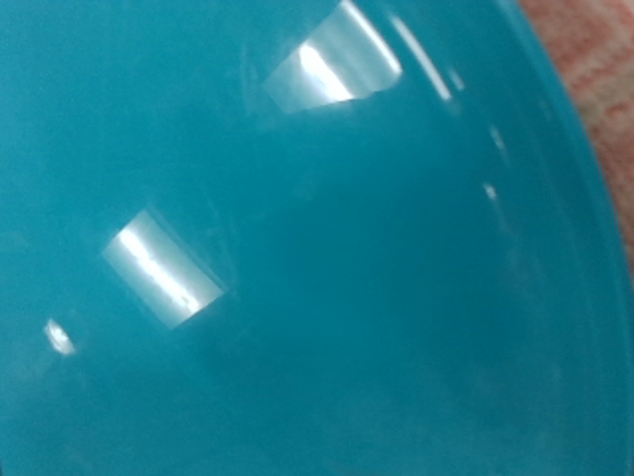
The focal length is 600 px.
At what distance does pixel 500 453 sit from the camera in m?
0.080

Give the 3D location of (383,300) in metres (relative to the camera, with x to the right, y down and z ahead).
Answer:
(0.008, 0.009, 0.081)

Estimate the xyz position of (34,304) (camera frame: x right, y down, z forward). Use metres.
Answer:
(-0.051, 0.012, 0.107)

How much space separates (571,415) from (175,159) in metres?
0.063

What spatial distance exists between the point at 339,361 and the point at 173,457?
39 millimetres

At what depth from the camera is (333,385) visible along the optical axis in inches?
3.46

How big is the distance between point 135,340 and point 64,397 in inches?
0.90

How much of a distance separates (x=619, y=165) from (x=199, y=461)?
0.078m

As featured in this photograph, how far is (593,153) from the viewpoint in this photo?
0.069m

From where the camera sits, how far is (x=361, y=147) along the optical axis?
77 mm

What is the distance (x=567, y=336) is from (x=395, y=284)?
2.2 cm

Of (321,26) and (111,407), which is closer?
(321,26)

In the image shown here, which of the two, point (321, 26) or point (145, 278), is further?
point (145, 278)

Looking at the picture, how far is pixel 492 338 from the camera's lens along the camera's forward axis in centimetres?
7.7

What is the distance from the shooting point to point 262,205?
0.085m

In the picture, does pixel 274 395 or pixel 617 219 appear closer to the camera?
pixel 617 219

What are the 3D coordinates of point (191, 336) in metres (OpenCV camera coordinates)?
(-0.021, 0.016, 0.096)

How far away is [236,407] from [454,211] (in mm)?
48

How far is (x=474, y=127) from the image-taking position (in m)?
0.071

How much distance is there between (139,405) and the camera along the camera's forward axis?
10.4 centimetres

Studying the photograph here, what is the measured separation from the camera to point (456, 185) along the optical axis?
2.89 inches
